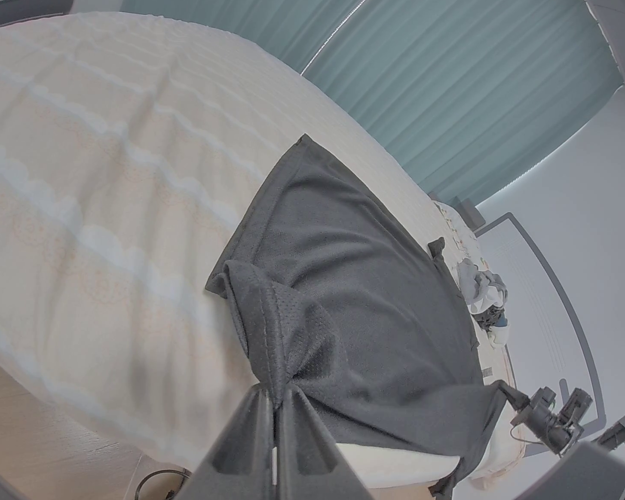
The estimated depth of the surface at [327, 175] from the camera is 0.296 m.
The Euclidean distance from the surface at [270, 361] to the surface at [327, 175] measures 0.260 m.
The surface at [238, 382] has a depth from the camera of 0.101 m.
The actual distance between the surface at [238, 382] and the surface at [99, 369] is close to 0.070 m.
